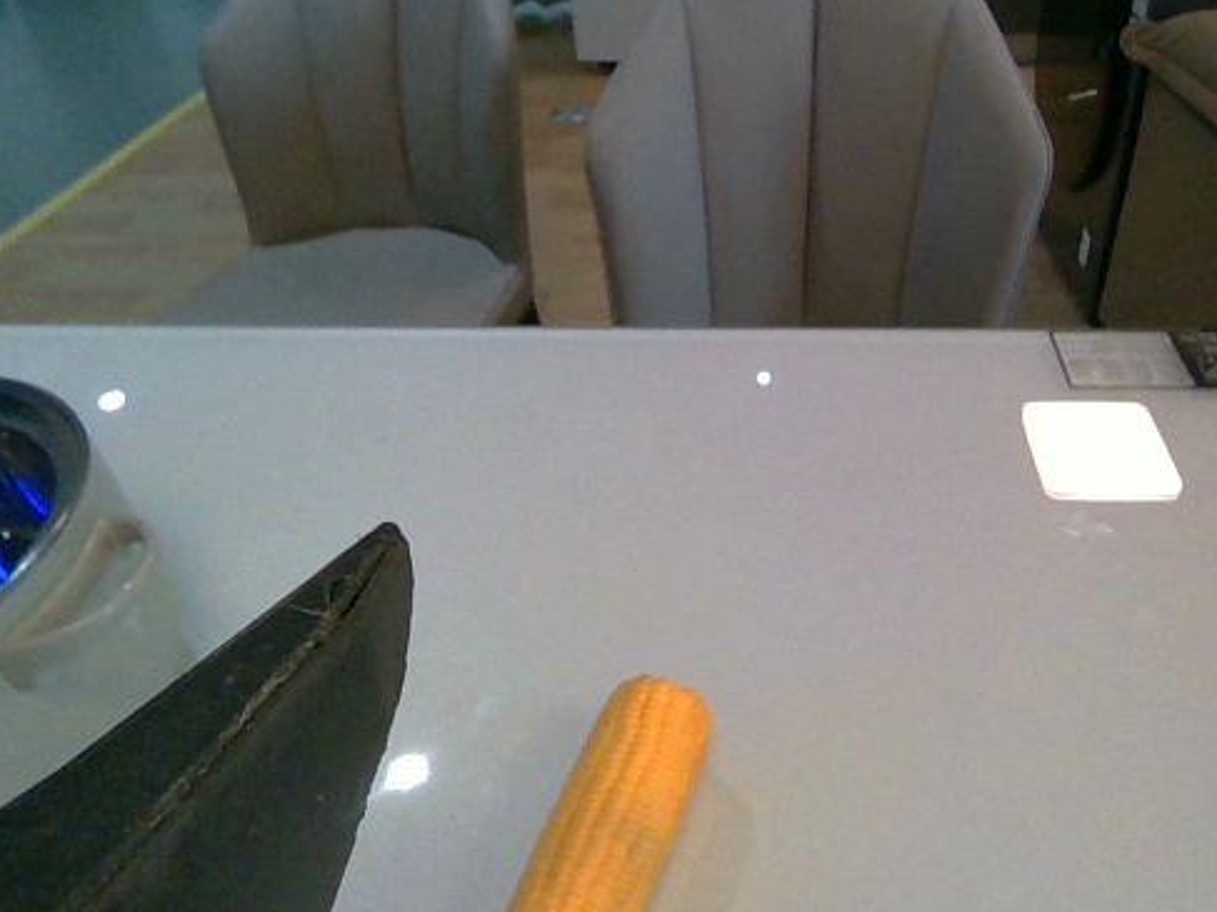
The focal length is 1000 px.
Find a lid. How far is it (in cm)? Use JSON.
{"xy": [13, 446], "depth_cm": 45.0}
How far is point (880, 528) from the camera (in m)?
0.604
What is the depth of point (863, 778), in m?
0.450
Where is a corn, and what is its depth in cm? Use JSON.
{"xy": [613, 825], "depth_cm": 37.6}
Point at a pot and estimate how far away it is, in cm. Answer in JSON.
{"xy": [56, 595], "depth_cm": 37.3}
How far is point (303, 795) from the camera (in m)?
0.080
